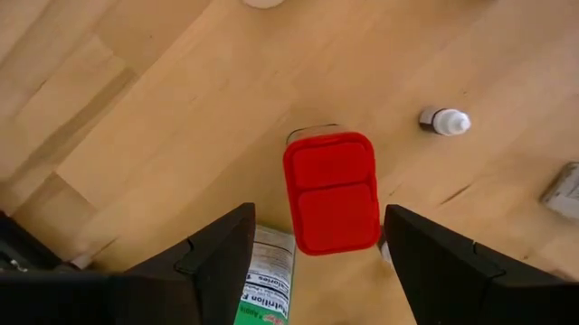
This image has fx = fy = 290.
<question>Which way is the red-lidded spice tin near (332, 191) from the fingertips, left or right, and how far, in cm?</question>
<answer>Right by 1.1 centimetres.</answer>
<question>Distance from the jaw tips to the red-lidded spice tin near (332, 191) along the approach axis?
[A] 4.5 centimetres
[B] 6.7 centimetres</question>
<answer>[A]</answer>
